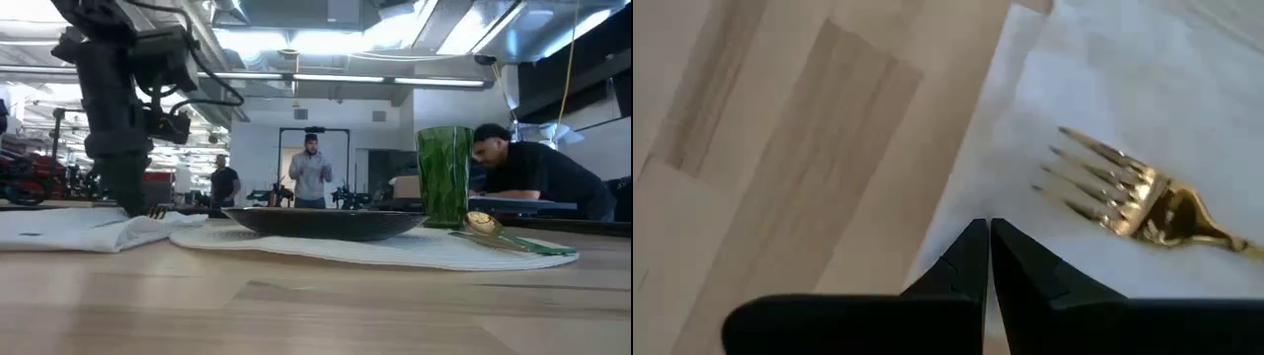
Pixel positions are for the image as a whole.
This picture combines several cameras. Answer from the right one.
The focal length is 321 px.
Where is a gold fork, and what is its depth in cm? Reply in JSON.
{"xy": [1121, 192], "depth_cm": 10.6}
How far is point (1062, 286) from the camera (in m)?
0.063
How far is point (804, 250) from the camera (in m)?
0.131
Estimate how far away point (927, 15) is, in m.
0.120
